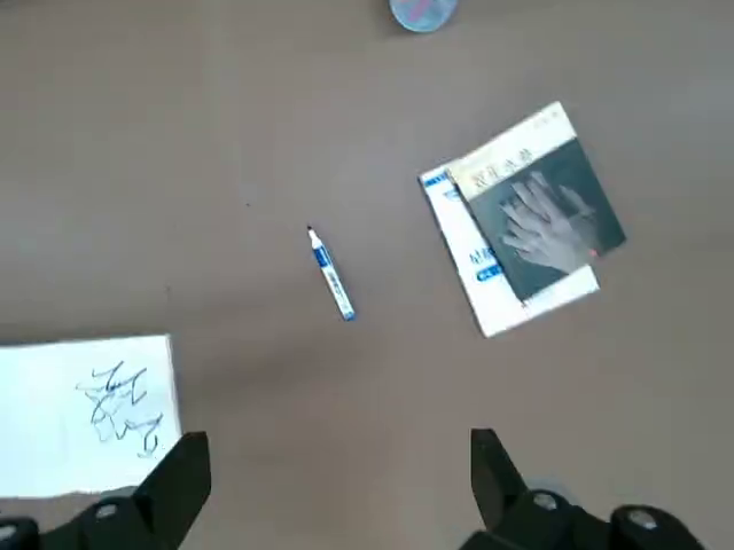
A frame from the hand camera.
Is pixel (354, 456) less than 0.4 m from the camera? Write 1 for yes and 0 for no.
=> 0
So how far away from us is pixel (672, 131) in this picture? Tell me briefly.
=> 0.603 m, roughly.
what is distance of pixel (494, 532) to the camera
Answer in a sentence.
=> It's about 0.079 m away.
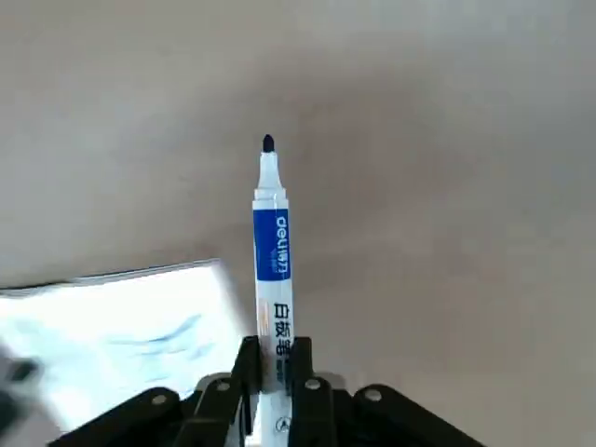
Is pixel (362, 323) less than 0.44 m from the camera? Write 1 for yes and 0 for no.
=> 1
So how far away from us is pixel (175, 222) in this picture? Tell me briefly.
=> 0.273 m, roughly.
what is distance of pixel (96, 188) to the camera
Answer in a sentence.
=> It's about 0.274 m away.
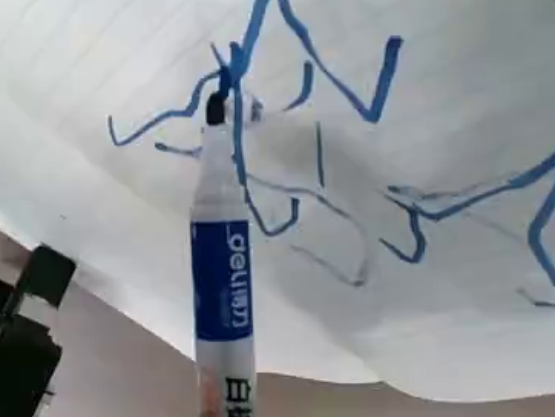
Is pixel (384, 120) less than 0.063 m from the camera? Write 1 for yes and 0 for no.
=> 0
So how far away from us is pixel (492, 144) in this picture? Tell me briefly.
=> 0.124 m, roughly.
what is distance of pixel (380, 131) to the camera
Answer in a sentence.
=> It's about 0.132 m away.
